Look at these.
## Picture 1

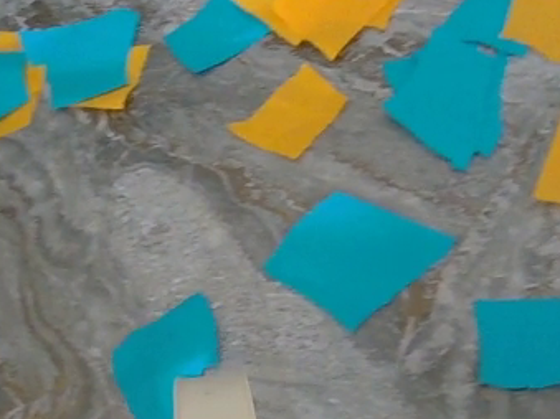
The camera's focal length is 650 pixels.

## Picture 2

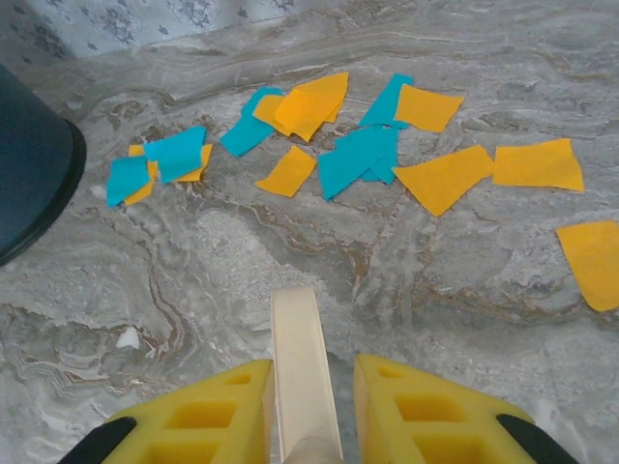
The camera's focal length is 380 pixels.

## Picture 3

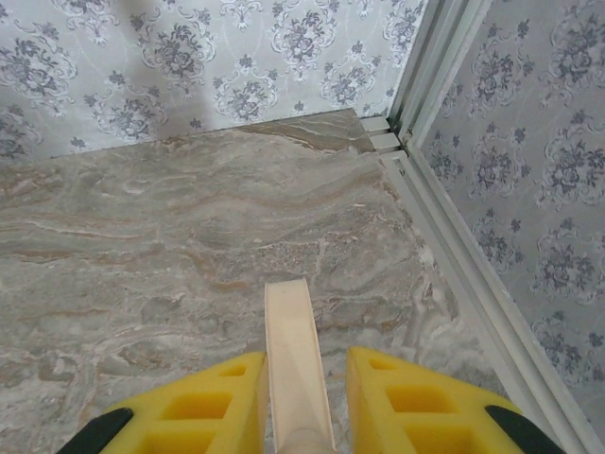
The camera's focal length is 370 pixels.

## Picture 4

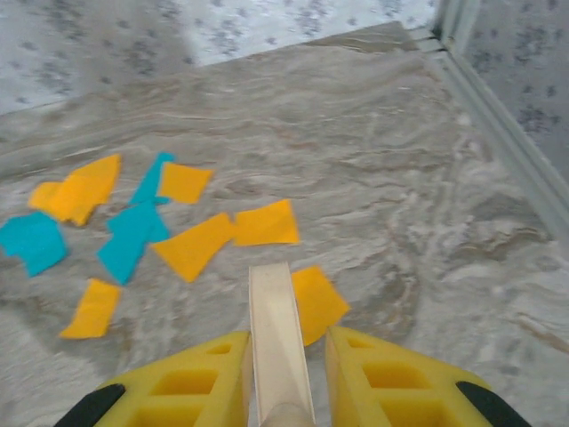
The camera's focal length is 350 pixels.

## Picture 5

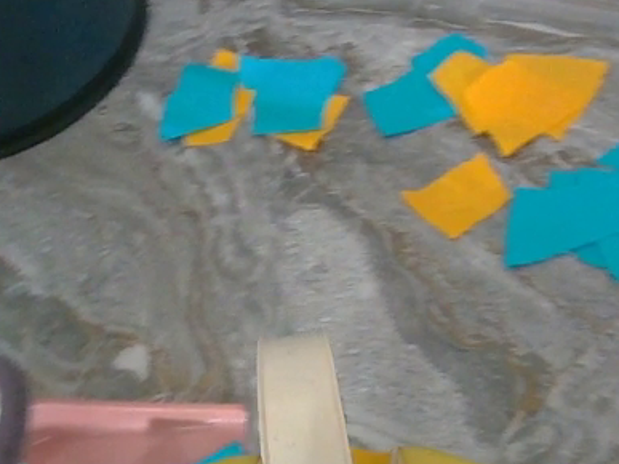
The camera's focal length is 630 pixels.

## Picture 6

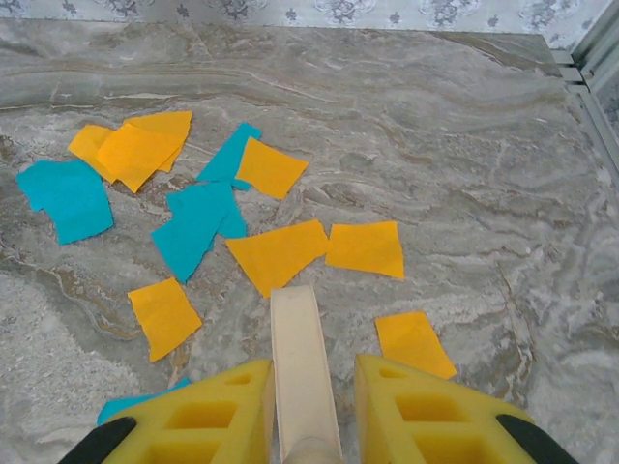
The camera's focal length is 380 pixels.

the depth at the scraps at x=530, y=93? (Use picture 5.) 38.0cm
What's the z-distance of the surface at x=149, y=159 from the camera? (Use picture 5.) 39.7cm
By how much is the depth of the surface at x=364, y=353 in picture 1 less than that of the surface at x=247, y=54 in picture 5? 17.3cm
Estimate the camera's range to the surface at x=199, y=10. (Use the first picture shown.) 38.3cm
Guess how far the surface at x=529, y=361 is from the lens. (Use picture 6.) 27.6cm
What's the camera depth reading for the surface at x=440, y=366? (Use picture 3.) 29.5cm
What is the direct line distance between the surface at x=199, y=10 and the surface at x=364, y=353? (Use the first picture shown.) 22.6cm
